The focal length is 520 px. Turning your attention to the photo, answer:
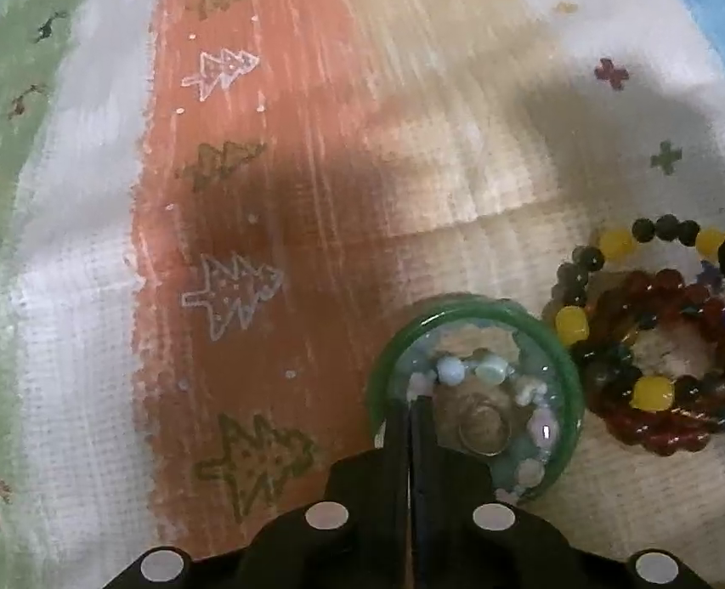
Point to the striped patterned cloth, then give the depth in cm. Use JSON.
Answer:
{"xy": [314, 110], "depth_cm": 22.8}

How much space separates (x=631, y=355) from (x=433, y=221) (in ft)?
0.299

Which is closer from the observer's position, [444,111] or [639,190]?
[639,190]

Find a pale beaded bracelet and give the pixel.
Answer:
(488, 378)

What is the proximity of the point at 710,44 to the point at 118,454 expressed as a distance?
13.86 inches

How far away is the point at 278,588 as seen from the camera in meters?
0.064

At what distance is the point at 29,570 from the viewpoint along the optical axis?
0.160 m

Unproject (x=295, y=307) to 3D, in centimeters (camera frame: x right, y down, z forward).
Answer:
(-2.5, 0.5, 19.4)

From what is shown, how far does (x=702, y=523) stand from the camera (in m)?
0.144

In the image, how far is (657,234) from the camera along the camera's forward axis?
17.5 cm

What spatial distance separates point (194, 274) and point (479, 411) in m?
0.121

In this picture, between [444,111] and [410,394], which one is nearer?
[410,394]

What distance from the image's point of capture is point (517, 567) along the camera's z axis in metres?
0.066

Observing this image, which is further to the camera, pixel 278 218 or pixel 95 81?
pixel 95 81

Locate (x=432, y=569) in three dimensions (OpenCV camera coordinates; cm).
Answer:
(1.0, 4.2, 7.1)

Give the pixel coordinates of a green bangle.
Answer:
(467, 314)

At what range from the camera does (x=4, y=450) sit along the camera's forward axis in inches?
7.13

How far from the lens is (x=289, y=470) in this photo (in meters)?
0.168

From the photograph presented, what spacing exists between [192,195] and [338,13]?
13.1 cm

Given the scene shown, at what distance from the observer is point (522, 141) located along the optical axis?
20.7 centimetres
